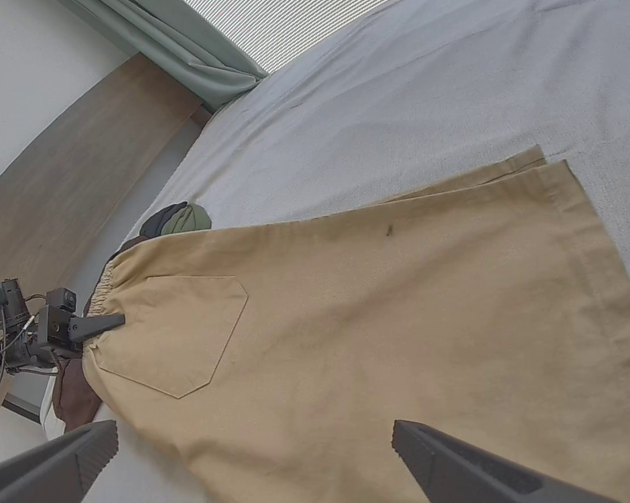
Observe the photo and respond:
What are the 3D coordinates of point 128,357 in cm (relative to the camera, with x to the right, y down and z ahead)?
(-18.1, 10.5, 24.5)

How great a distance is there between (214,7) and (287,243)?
1.27 m

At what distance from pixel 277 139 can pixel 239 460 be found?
516 millimetres

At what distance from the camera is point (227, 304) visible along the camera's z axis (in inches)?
10.74

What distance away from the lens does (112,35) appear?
3.195ft

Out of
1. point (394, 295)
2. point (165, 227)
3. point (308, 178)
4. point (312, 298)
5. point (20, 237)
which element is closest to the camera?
point (394, 295)

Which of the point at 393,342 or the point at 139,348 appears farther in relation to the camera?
the point at 139,348

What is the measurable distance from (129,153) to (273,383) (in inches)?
44.79

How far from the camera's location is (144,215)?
0.88 m

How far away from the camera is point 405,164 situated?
285 mm

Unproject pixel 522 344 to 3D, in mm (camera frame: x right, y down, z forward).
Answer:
(112, 46, 142)

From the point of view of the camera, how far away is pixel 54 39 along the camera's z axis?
2.609 ft

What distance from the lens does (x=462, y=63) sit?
1.115ft

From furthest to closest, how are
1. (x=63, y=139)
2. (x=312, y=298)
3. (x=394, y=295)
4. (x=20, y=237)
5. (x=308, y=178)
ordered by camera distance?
(x=63, y=139), (x=20, y=237), (x=308, y=178), (x=312, y=298), (x=394, y=295)

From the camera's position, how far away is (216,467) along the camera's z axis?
17.3 centimetres

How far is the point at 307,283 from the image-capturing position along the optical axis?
0.25 metres

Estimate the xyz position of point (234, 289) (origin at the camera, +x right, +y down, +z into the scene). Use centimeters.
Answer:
(-7.9, 3.7, 28.2)

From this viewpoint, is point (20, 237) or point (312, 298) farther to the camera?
point (20, 237)

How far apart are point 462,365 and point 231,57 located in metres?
1.37

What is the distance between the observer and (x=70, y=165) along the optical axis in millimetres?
793

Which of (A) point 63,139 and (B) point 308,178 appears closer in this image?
(B) point 308,178

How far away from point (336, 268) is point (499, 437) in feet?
0.53

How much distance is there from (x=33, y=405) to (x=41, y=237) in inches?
21.13
